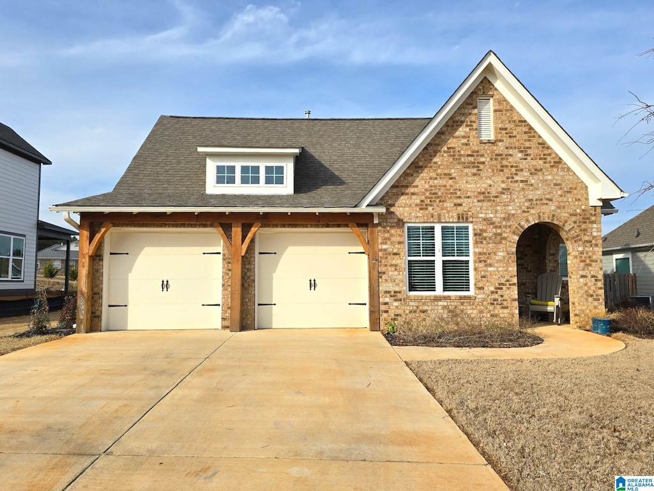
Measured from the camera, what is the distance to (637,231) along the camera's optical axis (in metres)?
20.3

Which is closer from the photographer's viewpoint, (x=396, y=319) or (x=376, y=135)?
(x=396, y=319)

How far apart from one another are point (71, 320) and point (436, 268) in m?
9.27

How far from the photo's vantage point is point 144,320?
11.2 metres

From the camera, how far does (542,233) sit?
13078mm

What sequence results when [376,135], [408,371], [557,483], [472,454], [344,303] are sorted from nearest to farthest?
[557,483]
[472,454]
[408,371]
[344,303]
[376,135]

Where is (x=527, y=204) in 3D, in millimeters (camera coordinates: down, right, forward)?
(-1022, 4966, 10938)

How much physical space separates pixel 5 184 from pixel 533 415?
18.9 m

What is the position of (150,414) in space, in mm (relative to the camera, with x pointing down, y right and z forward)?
(1917, -2004, 5004)

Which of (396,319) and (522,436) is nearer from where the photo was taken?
(522,436)

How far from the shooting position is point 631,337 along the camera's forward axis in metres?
9.91

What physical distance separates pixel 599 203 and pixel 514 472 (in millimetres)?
9375

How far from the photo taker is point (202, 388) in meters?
6.00

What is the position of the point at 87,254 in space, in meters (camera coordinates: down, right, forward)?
(0.21, -5.81, 10.72)

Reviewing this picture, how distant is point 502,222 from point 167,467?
947 centimetres

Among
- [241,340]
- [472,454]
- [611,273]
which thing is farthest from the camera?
[611,273]

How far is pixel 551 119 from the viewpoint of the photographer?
10.7 meters

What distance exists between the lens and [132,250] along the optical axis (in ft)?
37.0

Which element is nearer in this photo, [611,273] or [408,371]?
[408,371]

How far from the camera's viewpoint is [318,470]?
3719mm

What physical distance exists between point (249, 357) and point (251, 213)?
13.3 feet

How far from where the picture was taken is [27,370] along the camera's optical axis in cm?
699

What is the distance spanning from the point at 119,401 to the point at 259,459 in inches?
99.4
